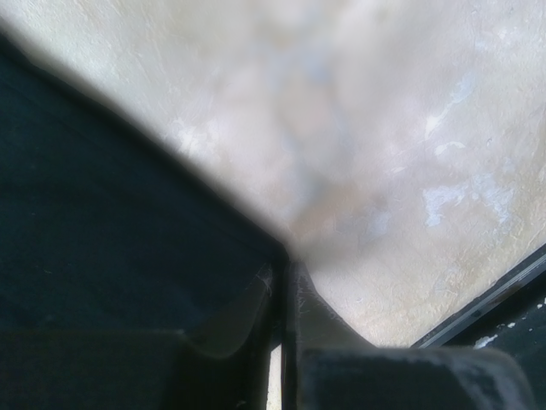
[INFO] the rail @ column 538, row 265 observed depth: 14 cm
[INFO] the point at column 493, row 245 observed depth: 14 cm
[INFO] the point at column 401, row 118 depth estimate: 12 cm
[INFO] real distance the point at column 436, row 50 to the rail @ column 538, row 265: 10 cm
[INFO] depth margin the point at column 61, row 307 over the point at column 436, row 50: 5 cm
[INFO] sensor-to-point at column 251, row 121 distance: 13 cm
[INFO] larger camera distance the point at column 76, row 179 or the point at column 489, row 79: The point at column 76, row 179
